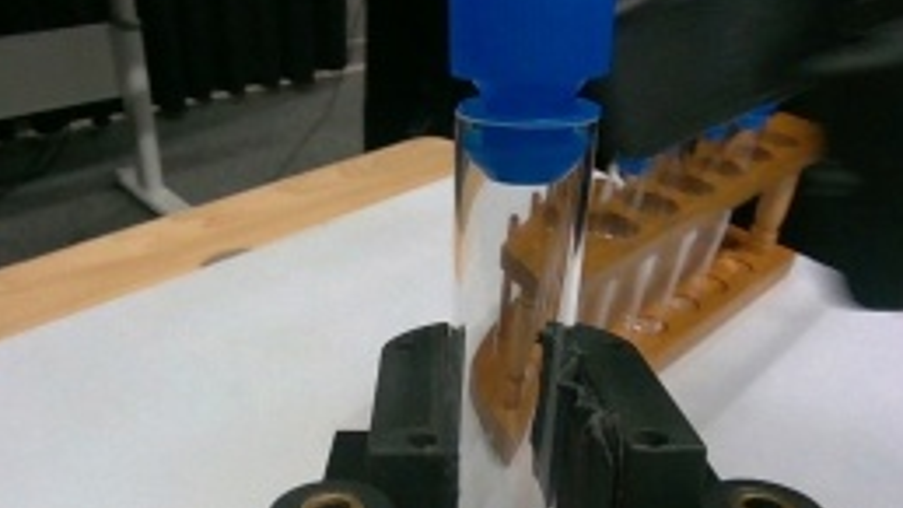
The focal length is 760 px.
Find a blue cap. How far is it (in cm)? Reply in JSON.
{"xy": [530, 1], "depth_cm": 5.8}
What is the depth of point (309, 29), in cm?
244.3
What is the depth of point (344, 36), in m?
2.557
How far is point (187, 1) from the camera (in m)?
2.107
